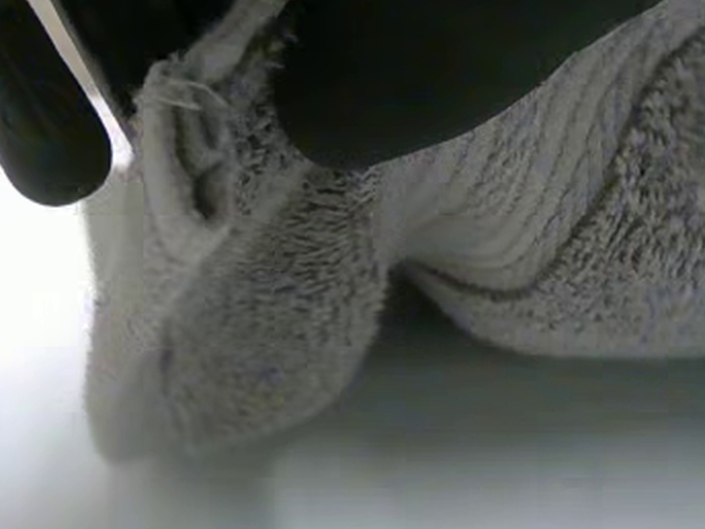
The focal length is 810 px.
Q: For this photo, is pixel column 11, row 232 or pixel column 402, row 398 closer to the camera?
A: pixel column 402, row 398
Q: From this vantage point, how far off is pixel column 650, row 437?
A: 24.3 cm
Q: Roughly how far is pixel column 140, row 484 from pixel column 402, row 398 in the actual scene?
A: 8.4 cm
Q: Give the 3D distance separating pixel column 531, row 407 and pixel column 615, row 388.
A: 2.5 cm
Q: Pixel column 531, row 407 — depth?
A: 25.5 cm
